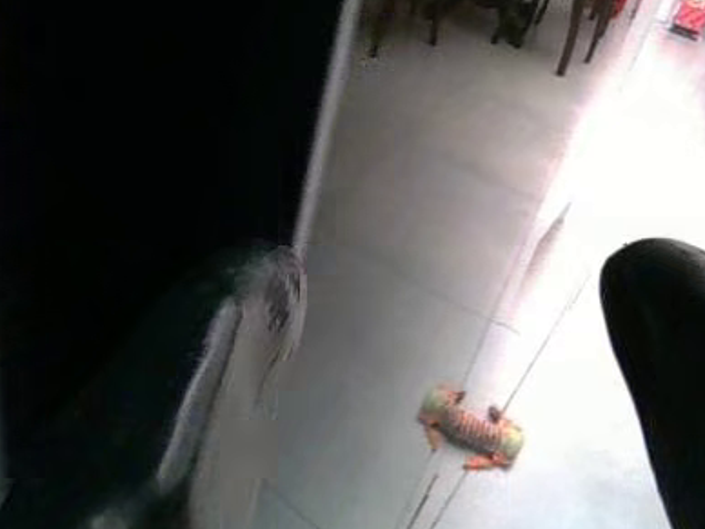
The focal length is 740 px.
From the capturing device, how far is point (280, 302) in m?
0.09

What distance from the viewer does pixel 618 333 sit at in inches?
4.02

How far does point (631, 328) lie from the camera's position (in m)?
0.10

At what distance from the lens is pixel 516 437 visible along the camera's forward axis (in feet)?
3.77
